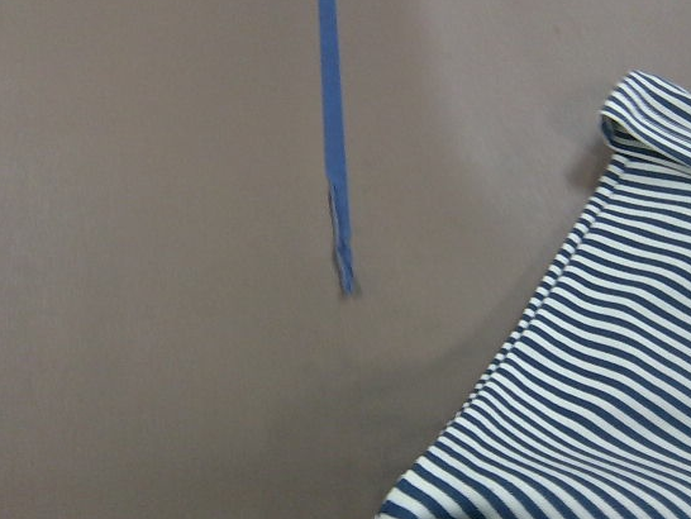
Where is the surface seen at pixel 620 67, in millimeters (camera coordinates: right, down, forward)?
(140, -98, 299)

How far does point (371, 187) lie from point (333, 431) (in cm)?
11.1

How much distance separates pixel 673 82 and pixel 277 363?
0.237 m

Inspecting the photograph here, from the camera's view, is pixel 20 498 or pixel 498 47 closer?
pixel 20 498

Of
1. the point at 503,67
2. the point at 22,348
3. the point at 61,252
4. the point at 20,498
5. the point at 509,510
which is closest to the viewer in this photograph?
the point at 509,510

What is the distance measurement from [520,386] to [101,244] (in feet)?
0.633

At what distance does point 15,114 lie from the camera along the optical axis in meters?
0.310

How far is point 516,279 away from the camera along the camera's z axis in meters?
0.249

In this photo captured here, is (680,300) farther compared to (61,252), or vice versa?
(61,252)

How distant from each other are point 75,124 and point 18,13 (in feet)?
0.337

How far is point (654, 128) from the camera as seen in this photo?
276 mm

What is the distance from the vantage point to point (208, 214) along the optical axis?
0.899 ft

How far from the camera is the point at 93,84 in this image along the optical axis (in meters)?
0.317

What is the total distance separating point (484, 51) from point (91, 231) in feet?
0.713

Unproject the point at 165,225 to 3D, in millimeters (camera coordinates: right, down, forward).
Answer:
(-84, -16, 273)

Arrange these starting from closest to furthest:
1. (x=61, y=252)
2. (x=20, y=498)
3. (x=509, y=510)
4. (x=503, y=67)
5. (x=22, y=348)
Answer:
(x=509, y=510) → (x=20, y=498) → (x=22, y=348) → (x=61, y=252) → (x=503, y=67)

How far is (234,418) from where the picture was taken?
0.231m

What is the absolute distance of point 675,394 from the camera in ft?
0.732

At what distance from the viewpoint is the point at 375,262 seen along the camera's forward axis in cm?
25.7

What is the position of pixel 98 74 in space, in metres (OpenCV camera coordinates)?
(-0.136, -0.102, 0.320)

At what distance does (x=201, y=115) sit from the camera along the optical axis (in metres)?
0.301

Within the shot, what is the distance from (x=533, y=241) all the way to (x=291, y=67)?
15.5 centimetres

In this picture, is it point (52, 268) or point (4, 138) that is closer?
point (52, 268)
